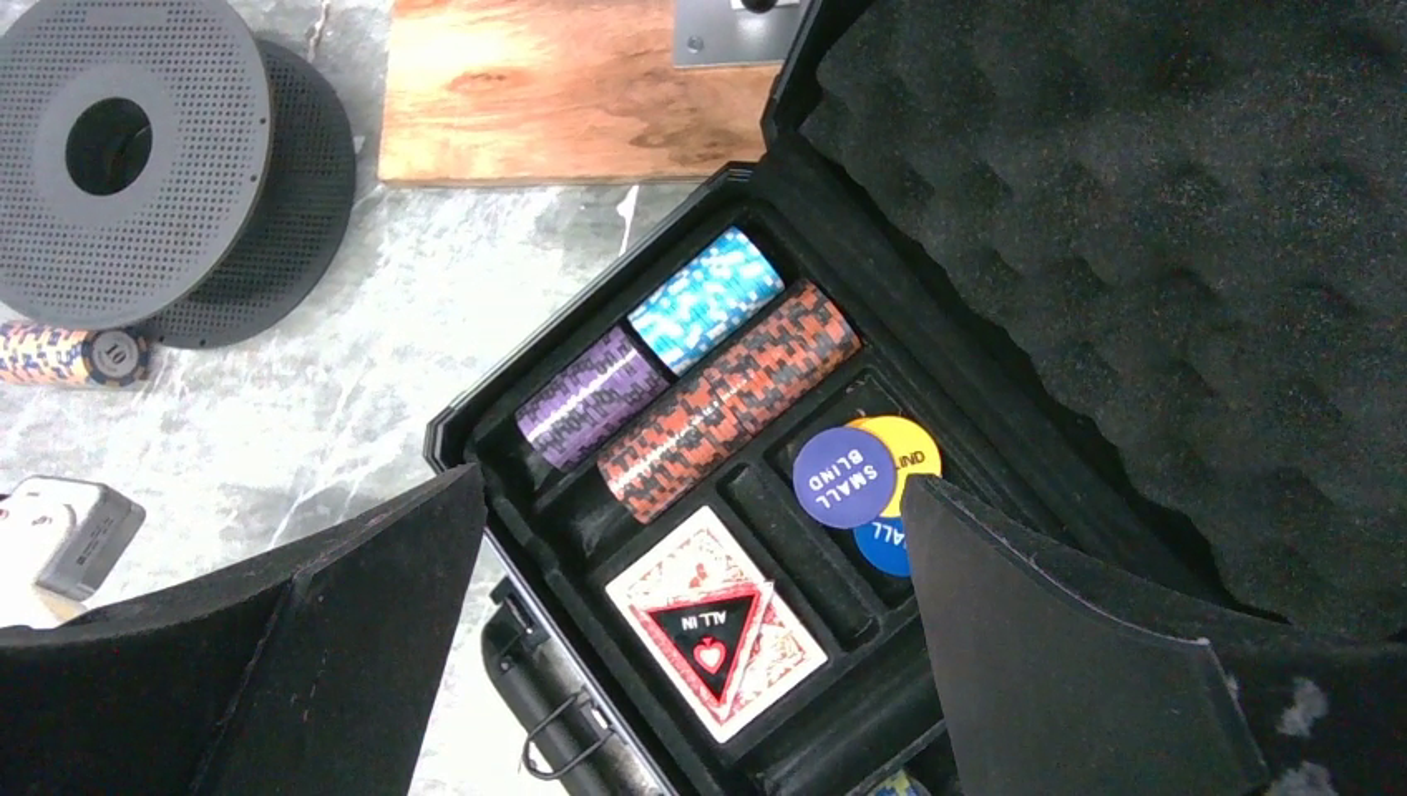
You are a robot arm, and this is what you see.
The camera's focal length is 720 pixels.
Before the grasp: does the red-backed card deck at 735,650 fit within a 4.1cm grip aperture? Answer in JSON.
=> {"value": false}
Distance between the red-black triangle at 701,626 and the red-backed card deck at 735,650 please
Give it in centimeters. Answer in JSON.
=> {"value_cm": 1.9}
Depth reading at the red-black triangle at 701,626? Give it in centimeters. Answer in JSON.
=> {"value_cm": 33.5}
